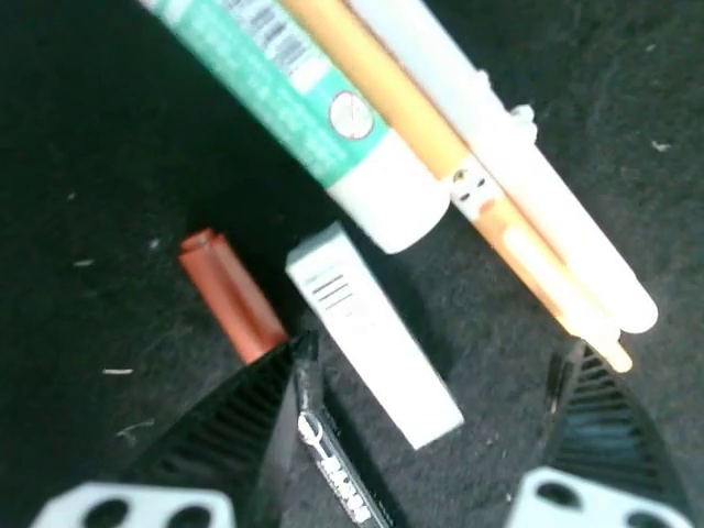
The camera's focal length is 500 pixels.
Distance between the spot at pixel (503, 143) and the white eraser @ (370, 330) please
Around 59 mm, point to point.
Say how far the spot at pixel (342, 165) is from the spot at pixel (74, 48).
That's roughly 71 mm.
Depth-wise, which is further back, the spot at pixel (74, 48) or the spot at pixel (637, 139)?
That's the spot at pixel (637, 139).
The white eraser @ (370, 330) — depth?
Its depth is about 133 mm.
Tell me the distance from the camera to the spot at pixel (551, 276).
Approximately 137 mm.
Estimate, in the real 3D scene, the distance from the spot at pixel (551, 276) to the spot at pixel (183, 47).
~113 mm
